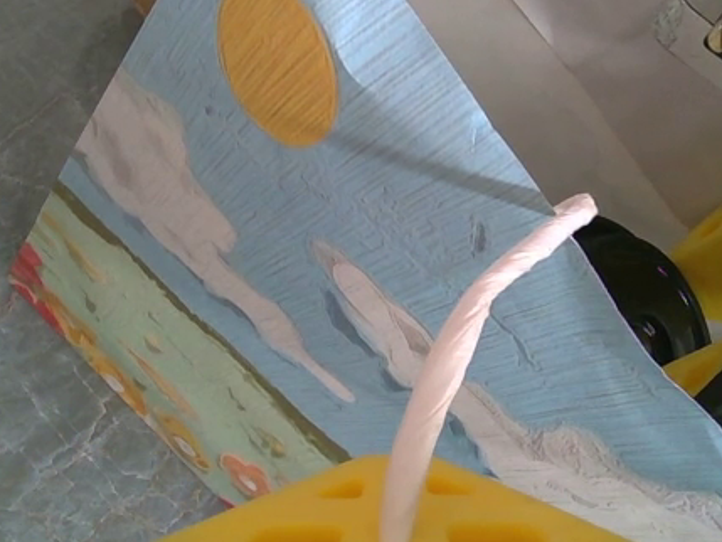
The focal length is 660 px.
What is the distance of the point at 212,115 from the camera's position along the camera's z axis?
13.2 centimetres

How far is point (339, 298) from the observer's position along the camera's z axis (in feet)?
0.49

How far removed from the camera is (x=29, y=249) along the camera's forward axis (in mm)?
262

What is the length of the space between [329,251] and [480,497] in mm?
71

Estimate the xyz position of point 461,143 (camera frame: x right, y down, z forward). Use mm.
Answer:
(16, -20, 101)

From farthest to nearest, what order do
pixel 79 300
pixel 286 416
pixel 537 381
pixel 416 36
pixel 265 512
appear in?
pixel 79 300, pixel 286 416, pixel 537 381, pixel 416 36, pixel 265 512

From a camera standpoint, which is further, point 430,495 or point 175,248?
point 175,248

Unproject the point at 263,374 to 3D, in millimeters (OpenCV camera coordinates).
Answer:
(-31, 33, 214)

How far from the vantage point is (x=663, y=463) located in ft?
0.40

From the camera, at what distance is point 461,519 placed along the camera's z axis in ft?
0.24

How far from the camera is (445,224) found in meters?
0.11

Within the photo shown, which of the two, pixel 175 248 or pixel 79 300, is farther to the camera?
pixel 79 300

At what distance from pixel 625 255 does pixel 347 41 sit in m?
0.13

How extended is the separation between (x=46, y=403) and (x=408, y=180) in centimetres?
25.0

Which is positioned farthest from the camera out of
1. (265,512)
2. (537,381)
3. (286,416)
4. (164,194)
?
(286,416)

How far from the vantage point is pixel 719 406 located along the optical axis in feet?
0.38

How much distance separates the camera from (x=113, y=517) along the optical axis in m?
0.30

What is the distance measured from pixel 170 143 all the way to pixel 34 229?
0.402 ft

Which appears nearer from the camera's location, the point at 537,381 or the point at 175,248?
the point at 537,381

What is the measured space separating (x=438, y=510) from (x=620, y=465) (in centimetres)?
7.2

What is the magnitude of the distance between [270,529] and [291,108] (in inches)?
2.81

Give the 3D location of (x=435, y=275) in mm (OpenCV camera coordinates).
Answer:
(14, 1, 124)

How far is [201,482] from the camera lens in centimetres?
32.7
